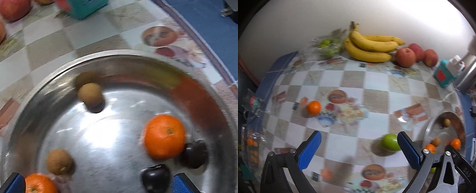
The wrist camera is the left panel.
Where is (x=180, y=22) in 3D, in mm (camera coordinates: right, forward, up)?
(94, 236, 116)

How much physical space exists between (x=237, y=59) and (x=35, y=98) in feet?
0.876

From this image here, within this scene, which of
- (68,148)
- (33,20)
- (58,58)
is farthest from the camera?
(33,20)

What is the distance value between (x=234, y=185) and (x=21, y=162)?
0.206m

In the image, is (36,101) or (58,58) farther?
(58,58)

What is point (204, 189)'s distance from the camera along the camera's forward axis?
0.135m

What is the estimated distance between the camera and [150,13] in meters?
0.246

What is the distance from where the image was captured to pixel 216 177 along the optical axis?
0.134 m

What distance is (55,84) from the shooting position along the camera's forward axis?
169 millimetres

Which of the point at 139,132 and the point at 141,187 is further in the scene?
the point at 139,132

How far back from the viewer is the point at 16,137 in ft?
0.481

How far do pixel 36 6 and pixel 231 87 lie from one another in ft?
1.218

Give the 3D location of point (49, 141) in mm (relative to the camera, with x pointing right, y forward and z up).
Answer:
(-74, 168, -47)

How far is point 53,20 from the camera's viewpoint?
0.853 ft

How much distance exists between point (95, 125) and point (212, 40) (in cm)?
20.6

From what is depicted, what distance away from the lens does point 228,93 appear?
181 mm

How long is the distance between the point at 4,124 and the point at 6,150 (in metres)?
0.061

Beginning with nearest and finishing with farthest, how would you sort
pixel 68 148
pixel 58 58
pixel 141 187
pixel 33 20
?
pixel 141 187 < pixel 68 148 < pixel 58 58 < pixel 33 20

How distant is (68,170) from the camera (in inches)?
6.10

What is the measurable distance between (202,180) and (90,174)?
0.372 ft

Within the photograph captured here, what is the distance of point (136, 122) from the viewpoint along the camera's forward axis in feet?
0.568

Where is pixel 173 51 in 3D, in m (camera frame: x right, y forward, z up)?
(0.070, 0.210, 0.058)
